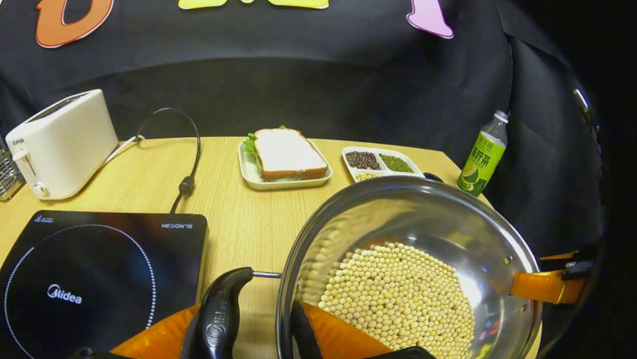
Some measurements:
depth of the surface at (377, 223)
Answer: 21.8 cm
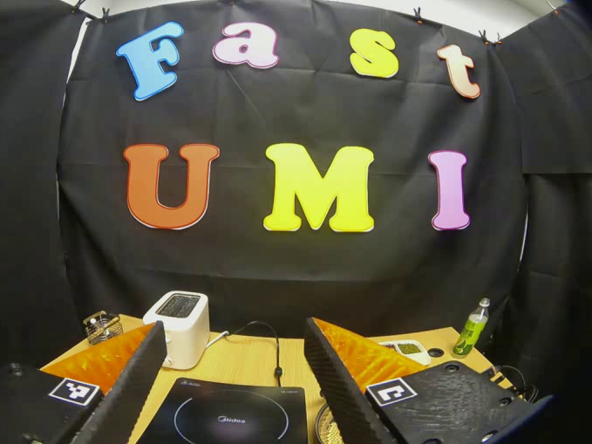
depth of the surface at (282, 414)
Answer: 39.3 cm
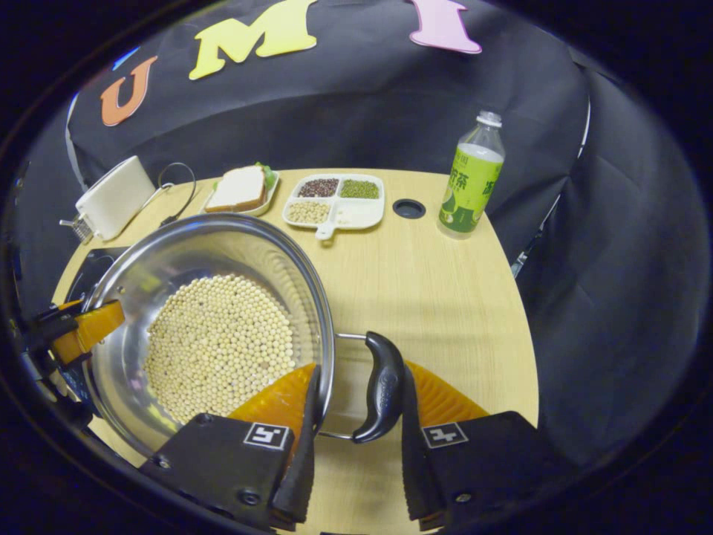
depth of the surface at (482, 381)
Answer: 20.1 cm
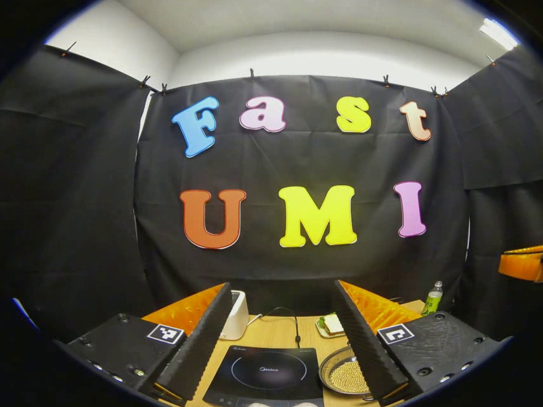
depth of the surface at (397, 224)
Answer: 77.8 cm
